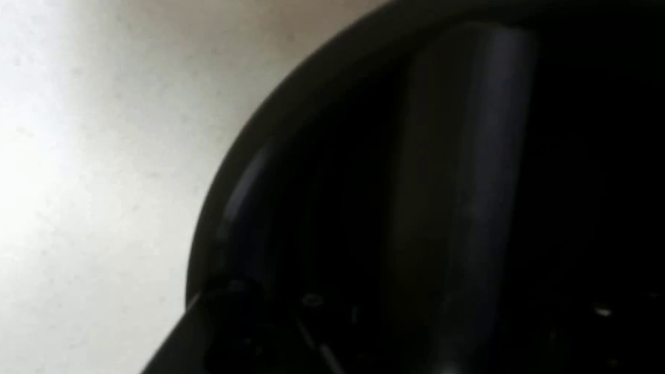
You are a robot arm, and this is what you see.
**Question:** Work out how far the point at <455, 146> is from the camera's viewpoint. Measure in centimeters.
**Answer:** Around 11.7 cm.

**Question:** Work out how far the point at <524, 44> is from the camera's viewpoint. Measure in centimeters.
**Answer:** 11.5 cm.

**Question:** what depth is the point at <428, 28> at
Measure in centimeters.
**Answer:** Maybe 11.4 cm.

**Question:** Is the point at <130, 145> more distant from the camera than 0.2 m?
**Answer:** yes

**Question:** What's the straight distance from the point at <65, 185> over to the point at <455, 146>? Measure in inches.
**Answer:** It's about 9.0 in.

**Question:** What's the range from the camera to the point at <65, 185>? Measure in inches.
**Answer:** About 10.9 in from the camera.

